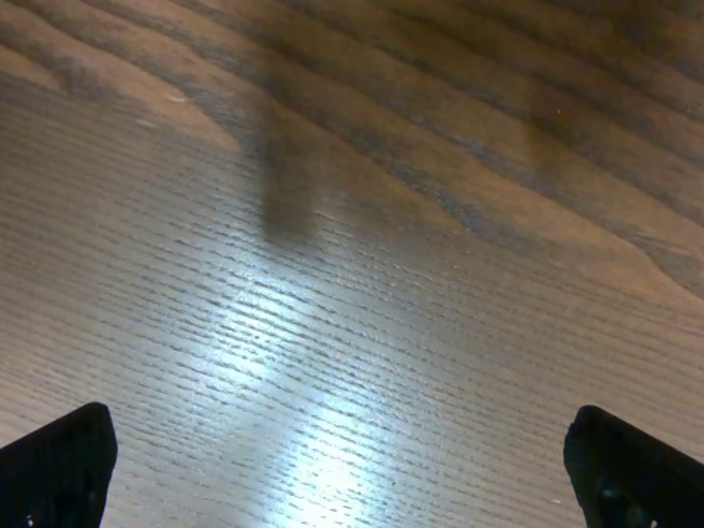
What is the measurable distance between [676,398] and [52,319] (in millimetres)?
221

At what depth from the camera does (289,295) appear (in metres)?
0.161

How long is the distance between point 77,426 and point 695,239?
0.177m

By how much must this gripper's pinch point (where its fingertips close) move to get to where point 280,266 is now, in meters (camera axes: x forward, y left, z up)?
(0.063, 0.020, 0.033)

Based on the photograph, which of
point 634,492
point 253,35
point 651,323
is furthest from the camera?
point 651,323

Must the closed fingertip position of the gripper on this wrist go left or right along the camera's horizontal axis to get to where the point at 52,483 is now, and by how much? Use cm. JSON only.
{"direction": "left", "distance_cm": 4.8}

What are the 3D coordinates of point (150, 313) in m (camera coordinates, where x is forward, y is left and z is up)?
(0.164, 0.070, -0.017)

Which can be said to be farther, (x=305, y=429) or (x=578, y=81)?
(x=305, y=429)

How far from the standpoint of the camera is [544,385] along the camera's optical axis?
0.167 metres

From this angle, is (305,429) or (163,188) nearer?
(163,188)

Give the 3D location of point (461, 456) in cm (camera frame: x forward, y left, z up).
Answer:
(17.6, -4.0, -7.1)

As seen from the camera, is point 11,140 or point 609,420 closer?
point 609,420

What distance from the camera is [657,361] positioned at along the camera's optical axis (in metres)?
0.164

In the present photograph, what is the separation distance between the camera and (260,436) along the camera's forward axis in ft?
0.577

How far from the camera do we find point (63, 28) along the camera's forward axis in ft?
0.457

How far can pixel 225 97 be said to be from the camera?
0.144m

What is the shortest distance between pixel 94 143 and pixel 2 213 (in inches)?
1.66

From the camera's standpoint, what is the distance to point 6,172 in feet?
0.497

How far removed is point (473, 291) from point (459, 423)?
0.164 feet

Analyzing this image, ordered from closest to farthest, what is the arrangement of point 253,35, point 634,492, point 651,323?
point 634,492
point 253,35
point 651,323

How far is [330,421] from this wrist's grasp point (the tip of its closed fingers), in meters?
0.082

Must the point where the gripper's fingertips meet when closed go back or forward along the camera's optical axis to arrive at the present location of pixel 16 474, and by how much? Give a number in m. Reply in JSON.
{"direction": "back", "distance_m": 0.024}

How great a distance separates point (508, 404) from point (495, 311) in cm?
3.6

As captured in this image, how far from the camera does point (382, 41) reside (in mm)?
139

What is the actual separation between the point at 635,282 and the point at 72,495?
164 mm

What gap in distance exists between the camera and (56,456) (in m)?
0.081

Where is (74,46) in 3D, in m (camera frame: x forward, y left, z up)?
(0.141, 0.084, 0.066)
